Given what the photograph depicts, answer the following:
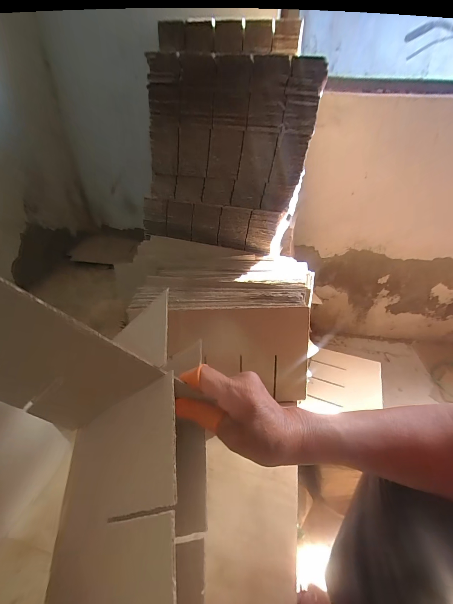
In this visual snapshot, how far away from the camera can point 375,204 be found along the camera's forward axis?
0.807 metres

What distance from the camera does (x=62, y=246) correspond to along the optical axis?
828 mm

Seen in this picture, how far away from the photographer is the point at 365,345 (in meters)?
1.051

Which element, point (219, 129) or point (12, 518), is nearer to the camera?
point (12, 518)

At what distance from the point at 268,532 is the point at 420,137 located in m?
0.933

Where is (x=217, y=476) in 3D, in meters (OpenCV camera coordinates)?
(-0.012, 0.243, 0.376)

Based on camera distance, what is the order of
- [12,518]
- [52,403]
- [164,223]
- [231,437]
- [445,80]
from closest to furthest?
[231,437] → [52,403] → [12,518] → [164,223] → [445,80]

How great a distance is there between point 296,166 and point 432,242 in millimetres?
650

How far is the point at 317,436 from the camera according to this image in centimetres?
24.8

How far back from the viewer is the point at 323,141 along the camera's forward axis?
0.715 m

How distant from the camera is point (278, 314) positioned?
16.60 inches

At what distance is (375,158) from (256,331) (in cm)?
65.8

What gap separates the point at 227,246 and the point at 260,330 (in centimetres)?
19.3

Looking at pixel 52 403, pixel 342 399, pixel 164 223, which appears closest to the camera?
pixel 52 403

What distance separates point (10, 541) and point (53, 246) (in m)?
0.705

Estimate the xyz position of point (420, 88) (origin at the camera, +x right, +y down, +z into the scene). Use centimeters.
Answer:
(50.8, -55.8, 70.6)

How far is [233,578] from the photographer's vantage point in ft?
0.962

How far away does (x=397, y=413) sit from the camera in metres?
0.277

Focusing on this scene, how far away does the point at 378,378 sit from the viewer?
2.203ft

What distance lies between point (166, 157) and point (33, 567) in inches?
23.61

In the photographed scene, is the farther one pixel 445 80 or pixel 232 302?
pixel 445 80

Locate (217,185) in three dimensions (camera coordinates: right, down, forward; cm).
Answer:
(-1.6, -21.4, 49.6)

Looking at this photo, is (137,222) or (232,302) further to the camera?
(137,222)
